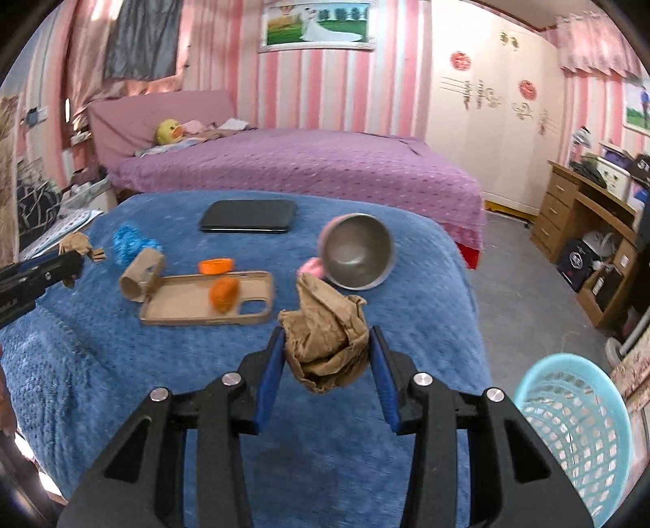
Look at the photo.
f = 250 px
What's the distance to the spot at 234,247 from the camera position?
33.5 cm
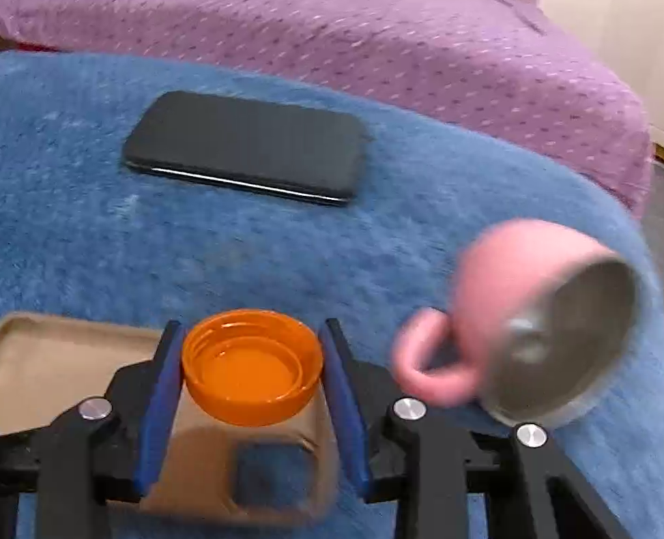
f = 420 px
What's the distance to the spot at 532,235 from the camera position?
15.6 cm
